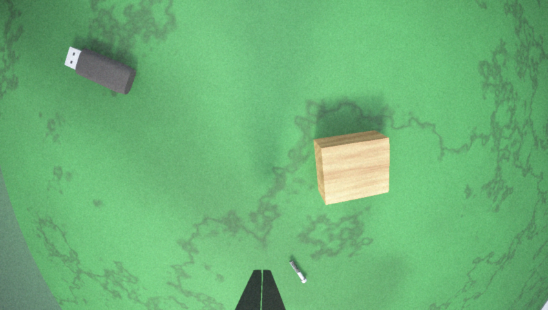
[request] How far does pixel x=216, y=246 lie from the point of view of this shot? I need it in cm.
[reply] 16.5
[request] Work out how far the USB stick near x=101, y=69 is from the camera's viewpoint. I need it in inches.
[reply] 4.6
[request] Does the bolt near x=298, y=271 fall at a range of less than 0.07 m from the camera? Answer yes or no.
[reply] No.
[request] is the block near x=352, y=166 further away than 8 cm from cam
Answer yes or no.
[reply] Yes.
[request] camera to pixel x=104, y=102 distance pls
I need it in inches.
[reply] 5.2
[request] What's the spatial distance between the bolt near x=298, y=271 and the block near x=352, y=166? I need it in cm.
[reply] 9.0
